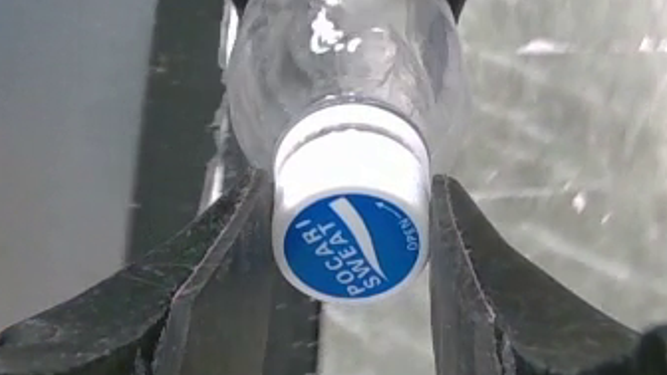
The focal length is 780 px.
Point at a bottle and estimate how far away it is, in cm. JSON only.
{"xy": [344, 72], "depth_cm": 17.0}
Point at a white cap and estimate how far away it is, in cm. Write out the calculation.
Location: (352, 161)
Edge pixels: (348, 300), (354, 104)
Apparent size = √((354 - 348)² + (300 - 104)²) = 196 px
True size ≈ 3.7 cm
Distance = focal length × true size / apparent size = 780 × 3.7 / 196 = 14.7 cm
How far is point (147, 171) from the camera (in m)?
0.46
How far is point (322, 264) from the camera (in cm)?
14.2
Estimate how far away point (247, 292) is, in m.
0.12
